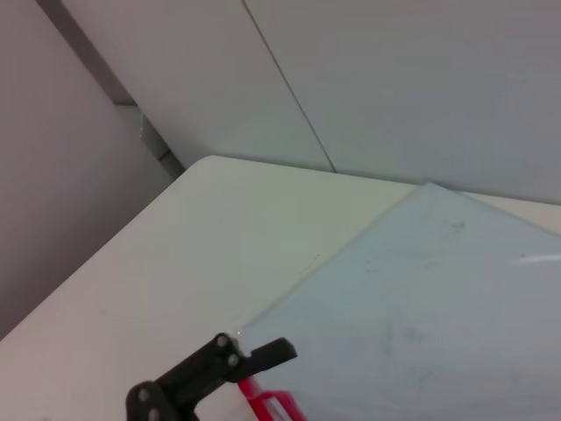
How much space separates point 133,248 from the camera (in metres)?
0.683

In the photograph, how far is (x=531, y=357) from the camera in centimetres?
31.9

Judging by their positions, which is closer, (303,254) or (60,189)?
(303,254)

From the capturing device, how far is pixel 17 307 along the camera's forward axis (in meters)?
0.800

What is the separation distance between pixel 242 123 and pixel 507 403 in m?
0.445

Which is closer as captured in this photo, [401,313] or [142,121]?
[401,313]

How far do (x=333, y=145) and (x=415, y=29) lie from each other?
196 mm

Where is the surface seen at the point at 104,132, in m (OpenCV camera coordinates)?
(-0.302, -0.133, 0.890)

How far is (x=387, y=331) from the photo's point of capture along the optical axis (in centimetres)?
38.4

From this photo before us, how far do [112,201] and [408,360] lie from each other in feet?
2.239

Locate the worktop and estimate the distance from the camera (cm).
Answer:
(176,290), 55.8 cm

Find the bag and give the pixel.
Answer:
(438, 307)

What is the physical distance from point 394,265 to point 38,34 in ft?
2.146

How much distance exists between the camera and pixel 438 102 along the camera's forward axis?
39.8 centimetres

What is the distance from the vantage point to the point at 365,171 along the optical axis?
54.5 centimetres

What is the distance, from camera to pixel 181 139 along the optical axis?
0.847 meters

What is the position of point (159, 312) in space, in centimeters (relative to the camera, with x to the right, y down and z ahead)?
(-12.9, 10.3, 54.2)

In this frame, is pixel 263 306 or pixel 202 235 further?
pixel 202 235

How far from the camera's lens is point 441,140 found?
16.92 inches
